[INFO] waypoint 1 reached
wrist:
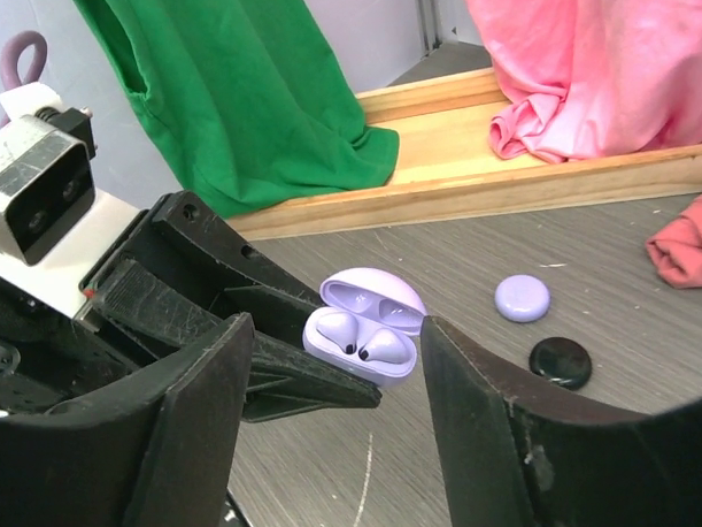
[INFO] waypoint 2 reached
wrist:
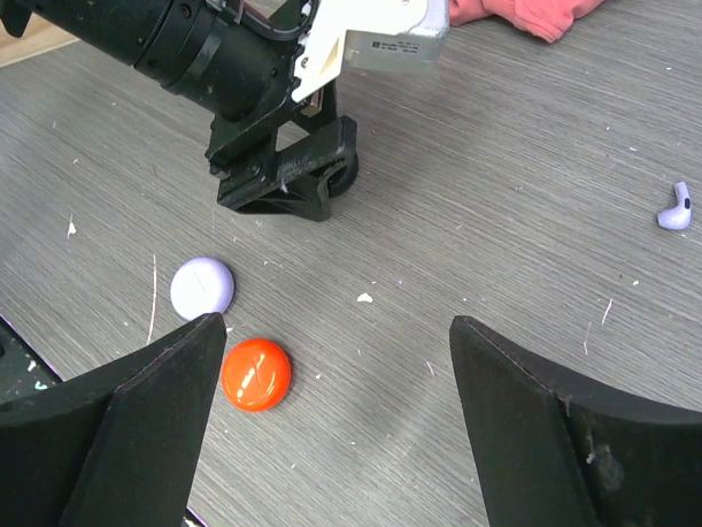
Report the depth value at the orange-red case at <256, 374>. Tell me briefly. 11.7 in.
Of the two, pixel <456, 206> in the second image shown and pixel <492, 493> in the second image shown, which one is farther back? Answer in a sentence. Pixel <456, 206> in the second image shown lies farther out.
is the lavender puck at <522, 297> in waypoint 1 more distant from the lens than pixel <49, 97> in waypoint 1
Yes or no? yes
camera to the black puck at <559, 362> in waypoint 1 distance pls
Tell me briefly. Estimated at 14.7 in.
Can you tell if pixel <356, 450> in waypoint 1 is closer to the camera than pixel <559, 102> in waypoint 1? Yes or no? yes
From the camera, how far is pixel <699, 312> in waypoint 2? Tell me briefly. Close to 10.5 in.
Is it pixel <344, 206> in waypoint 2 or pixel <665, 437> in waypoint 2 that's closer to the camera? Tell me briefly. Should be pixel <665, 437> in waypoint 2.
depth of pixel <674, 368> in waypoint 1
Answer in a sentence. Its depth is about 14.4 in.
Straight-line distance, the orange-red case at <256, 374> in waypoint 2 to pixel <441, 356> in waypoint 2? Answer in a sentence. They're about 4.8 in apart.
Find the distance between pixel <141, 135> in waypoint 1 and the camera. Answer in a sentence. I'd say 23.6 in.
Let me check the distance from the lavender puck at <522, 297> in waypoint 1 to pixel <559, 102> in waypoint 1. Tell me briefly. Roughly 12.2 in.
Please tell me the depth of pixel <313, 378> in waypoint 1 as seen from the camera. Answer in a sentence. It's 7.5 in away.
